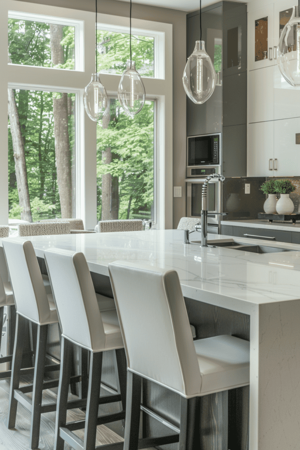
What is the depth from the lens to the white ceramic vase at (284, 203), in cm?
505.5
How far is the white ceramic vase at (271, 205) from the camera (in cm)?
530.1
